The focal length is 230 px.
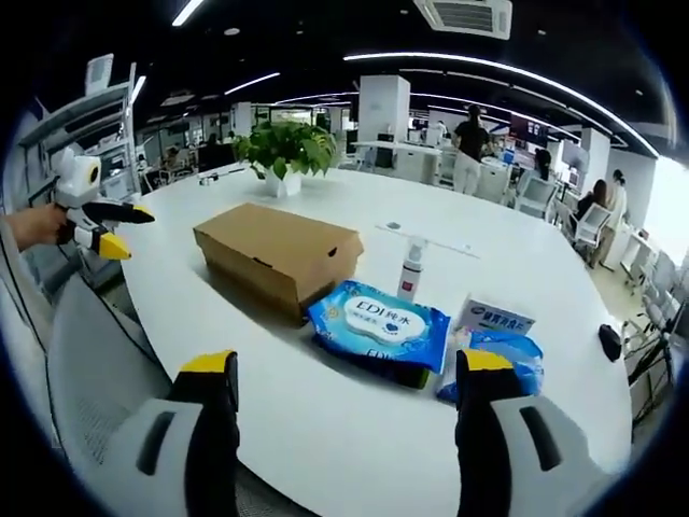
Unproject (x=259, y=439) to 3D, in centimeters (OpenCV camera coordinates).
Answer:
(-9.2, 19.9, 16.9)

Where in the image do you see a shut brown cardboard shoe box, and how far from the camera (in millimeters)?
(276,251), 316 millimeters

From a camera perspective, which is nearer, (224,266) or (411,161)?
(224,266)

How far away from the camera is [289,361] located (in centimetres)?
26.5

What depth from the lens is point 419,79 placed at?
431.8 cm

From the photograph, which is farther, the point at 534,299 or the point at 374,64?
the point at 374,64

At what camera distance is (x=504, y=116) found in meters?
4.090

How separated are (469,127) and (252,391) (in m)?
2.917

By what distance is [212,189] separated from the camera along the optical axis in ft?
3.291

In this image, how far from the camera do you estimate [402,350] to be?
0.231 metres

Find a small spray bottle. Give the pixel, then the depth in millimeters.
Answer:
(410, 269), 303 millimeters

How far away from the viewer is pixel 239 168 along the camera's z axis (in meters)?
1.454

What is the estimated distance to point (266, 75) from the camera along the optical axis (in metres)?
4.137

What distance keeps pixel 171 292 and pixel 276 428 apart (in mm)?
341

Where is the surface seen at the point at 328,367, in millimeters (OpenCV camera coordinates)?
(-21, 143, 260)

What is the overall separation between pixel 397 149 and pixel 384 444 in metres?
3.358

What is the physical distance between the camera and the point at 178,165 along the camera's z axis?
409.3cm

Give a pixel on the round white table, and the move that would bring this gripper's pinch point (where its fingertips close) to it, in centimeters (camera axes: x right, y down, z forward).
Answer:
(355, 432), offset (-0.1, 13.4, 5.9)

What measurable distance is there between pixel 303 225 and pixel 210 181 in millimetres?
1024

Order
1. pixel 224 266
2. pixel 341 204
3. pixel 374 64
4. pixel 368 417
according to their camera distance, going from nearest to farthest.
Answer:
pixel 368 417 → pixel 224 266 → pixel 341 204 → pixel 374 64

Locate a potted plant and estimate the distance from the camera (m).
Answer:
(282, 155), 0.701 m

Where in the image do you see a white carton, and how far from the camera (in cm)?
[494,320], 26.4 cm
